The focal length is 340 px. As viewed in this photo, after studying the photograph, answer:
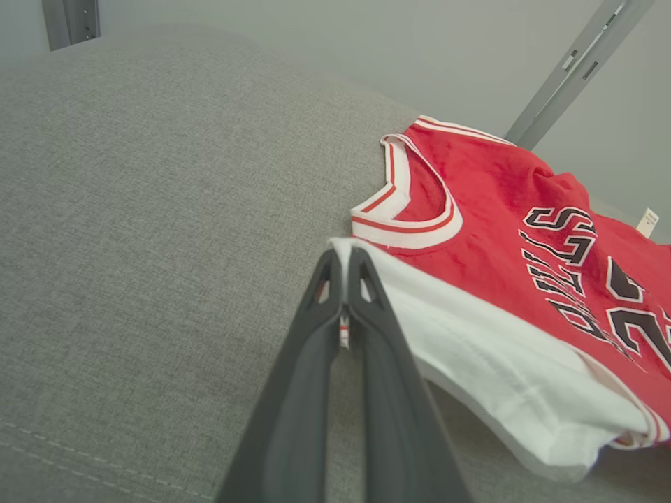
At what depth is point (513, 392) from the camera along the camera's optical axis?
0.116 meters

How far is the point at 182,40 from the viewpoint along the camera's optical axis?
14.36 inches

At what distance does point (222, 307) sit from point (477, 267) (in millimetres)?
174

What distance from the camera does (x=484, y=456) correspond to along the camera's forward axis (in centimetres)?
17.8

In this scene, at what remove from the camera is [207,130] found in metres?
0.256

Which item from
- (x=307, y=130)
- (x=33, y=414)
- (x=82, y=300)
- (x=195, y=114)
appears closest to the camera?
(x=33, y=414)

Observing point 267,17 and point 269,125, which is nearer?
point 269,125

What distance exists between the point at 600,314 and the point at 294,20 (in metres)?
0.733

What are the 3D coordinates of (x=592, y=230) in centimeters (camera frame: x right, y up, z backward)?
(22.3, 1.8, -29.1)

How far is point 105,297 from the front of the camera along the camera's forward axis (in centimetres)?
16.2

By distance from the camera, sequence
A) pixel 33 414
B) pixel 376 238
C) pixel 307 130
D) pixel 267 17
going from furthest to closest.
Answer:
1. pixel 267 17
2. pixel 307 130
3. pixel 376 238
4. pixel 33 414

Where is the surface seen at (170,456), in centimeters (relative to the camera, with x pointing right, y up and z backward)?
(-7.0, -8.8, -14.5)

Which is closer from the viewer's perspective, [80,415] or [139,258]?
[80,415]

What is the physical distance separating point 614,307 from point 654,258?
14.8 centimetres

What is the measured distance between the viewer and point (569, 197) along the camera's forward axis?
0.305 meters

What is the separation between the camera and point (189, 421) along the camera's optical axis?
15.1 cm

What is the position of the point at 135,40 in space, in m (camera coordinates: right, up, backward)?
(-0.208, 0.220, -0.337)

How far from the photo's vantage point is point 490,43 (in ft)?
2.107

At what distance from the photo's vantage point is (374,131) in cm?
34.5

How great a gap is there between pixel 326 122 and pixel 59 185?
21.9 cm

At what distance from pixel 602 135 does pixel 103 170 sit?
902 millimetres

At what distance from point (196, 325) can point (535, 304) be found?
216mm

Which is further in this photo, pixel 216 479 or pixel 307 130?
pixel 307 130
